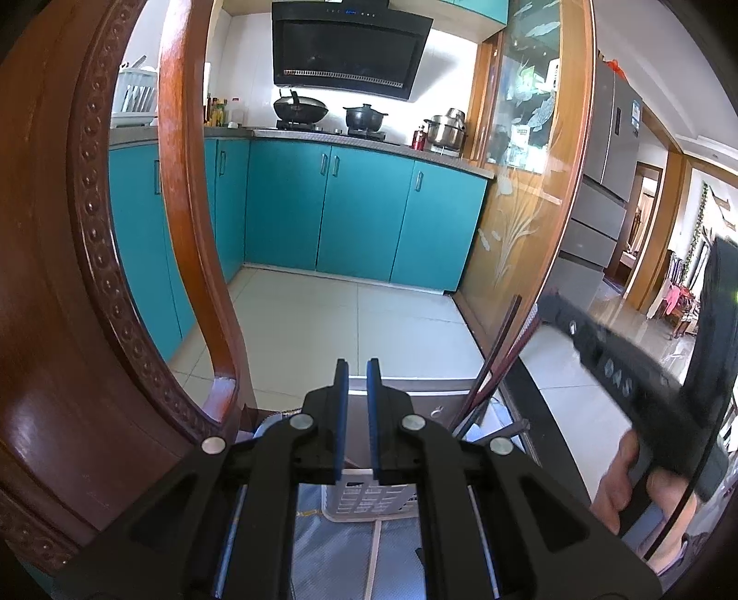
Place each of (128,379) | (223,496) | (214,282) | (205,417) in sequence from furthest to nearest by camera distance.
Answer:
(214,282), (205,417), (128,379), (223,496)

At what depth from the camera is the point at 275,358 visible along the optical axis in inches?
38.66

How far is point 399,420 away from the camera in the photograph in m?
0.08

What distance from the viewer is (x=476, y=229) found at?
4.751 ft

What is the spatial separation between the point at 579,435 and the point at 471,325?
0.79 m

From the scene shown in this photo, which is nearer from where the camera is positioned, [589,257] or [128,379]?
[128,379]

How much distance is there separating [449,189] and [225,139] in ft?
3.48

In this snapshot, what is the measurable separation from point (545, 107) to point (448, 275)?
1056 millimetres

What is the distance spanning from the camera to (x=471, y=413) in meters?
0.22

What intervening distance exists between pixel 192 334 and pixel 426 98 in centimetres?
184.2

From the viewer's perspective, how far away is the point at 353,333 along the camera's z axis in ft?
3.92

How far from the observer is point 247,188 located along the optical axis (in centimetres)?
129.0

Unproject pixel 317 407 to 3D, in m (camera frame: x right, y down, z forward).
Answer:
(-0.014, 0.037, 0.090)

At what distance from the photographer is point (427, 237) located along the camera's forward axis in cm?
144.2

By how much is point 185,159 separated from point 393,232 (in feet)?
4.35

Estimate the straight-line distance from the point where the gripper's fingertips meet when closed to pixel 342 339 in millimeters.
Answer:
1031

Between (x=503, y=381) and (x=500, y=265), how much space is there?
1.704 ft

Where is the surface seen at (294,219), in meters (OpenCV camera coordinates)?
(-0.325, -0.401, 1.384)

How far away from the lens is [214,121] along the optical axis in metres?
1.30

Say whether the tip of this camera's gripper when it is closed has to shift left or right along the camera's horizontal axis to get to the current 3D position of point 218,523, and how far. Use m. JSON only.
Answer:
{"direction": "left", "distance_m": 0.034}

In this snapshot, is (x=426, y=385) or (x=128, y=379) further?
(x=426, y=385)

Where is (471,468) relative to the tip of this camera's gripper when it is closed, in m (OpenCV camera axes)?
(0.031, 0.011, -0.068)

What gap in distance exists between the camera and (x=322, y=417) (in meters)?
0.09

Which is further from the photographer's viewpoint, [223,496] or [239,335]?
[239,335]

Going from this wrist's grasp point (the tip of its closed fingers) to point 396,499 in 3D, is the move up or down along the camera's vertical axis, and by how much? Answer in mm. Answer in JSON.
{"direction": "down", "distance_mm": 139}

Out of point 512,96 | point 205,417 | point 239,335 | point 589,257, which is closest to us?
point 205,417

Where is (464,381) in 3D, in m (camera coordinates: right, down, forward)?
(0.092, 0.071, 0.226)
